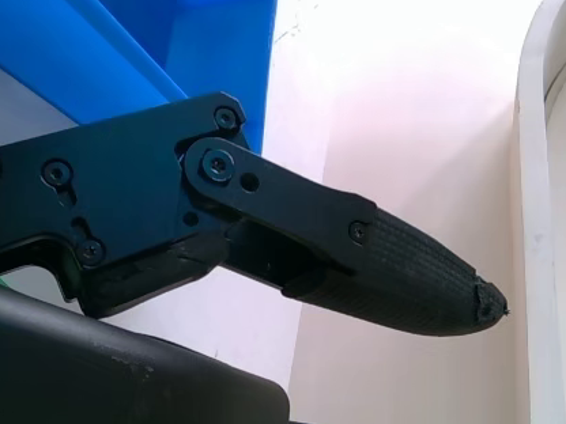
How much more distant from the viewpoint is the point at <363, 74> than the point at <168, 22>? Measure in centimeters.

81.6 cm

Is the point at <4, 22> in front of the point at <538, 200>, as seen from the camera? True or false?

true

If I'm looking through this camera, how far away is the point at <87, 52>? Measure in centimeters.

20.7 cm

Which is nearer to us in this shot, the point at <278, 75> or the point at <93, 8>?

the point at <93, 8>

